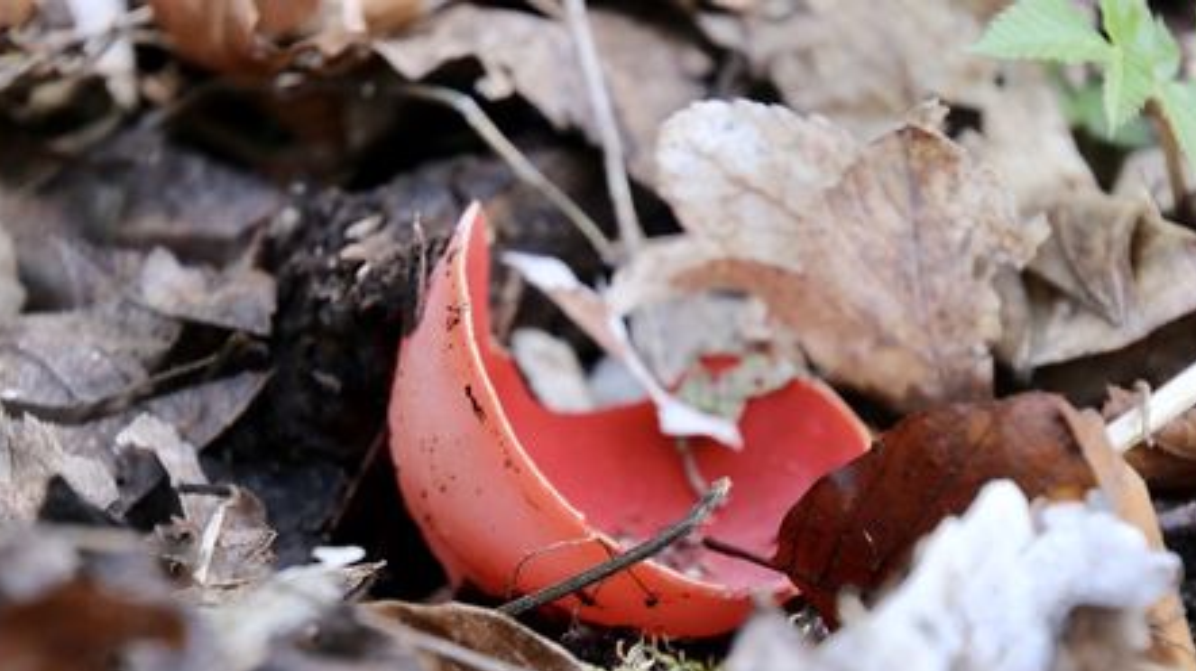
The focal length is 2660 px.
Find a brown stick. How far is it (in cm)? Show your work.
Position in the image: (629, 556)
Endpoints: (501, 612), (729, 488)
Size in the image = √((729 − 501)² + (612 − 488)²) = 260 px
Real size ≈ 2.1 cm
Distance from the camera = focal length × real size ÷ size in the image = 2660 × 2.1 ÷ 260 = 21.5 cm
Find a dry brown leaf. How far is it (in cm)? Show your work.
Position in the image: (845, 244)
Endpoints: (661, 147), (997, 320)
Size in the image = √((997 − 661)² + (320 − 147)²) = 378 px
Real size ≈ 3.6 cm
Distance from the camera = focal length × real size ÷ size in the image = 2660 × 3.6 ÷ 378 = 25.3 cm
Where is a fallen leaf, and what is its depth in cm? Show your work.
Position in the image: (948, 480)
Endpoints: (786, 518), (1143, 485)
Size in the image = √((1143 − 786)² + (518 − 485)²) = 359 px
Real size ≈ 2.9 cm
Distance from the camera = focal length × real size ÷ size in the image = 2660 × 2.9 ÷ 359 = 21.5 cm
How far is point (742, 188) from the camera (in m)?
0.256
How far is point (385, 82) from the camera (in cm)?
28.3
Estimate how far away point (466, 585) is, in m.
0.237
